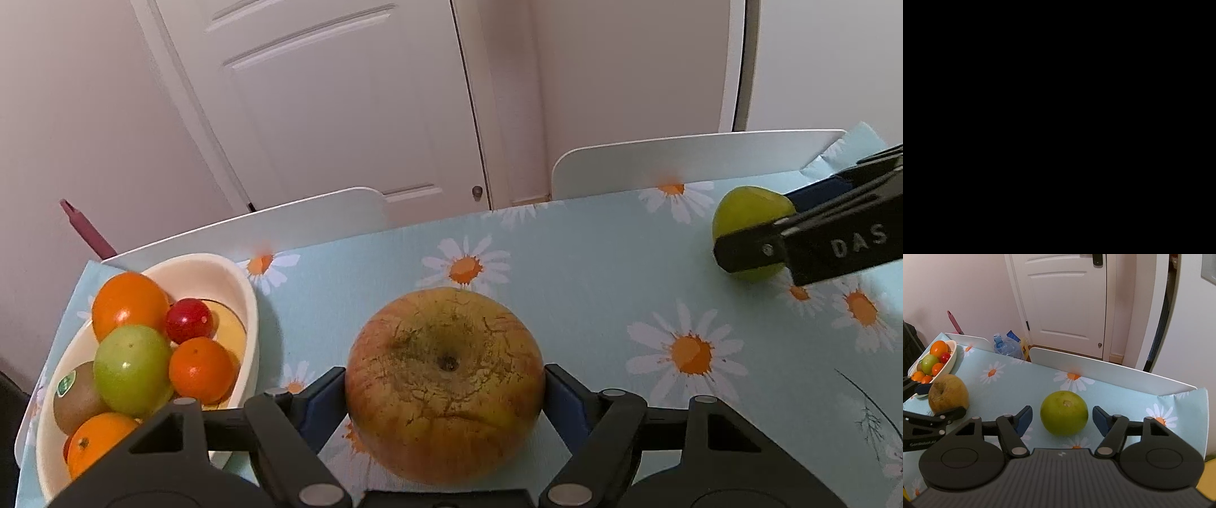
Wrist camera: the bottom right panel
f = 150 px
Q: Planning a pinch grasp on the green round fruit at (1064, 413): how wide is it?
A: 4.6 cm
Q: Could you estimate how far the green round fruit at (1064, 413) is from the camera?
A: 12.2 cm
